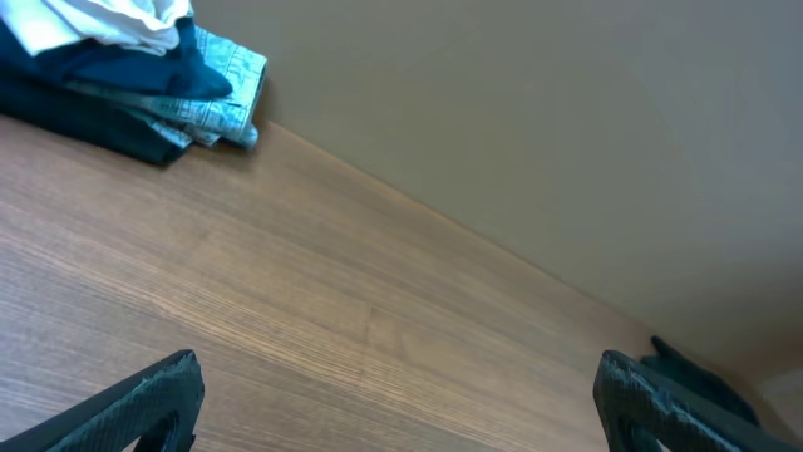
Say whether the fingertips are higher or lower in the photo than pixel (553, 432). The fingertips are higher in the photo.
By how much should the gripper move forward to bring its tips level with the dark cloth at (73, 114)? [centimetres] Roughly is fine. That'd be 28 cm.
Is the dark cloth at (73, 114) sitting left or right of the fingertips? That's left.
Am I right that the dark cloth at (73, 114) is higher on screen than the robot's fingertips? Yes.
